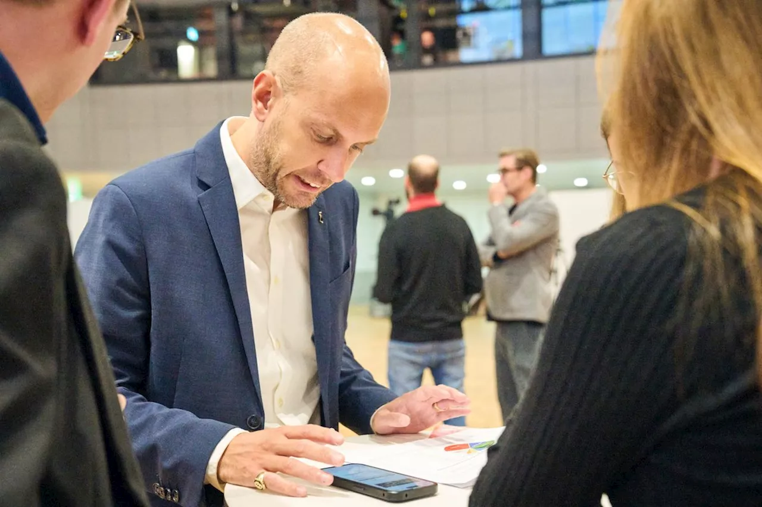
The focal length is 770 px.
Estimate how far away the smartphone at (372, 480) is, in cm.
143.3
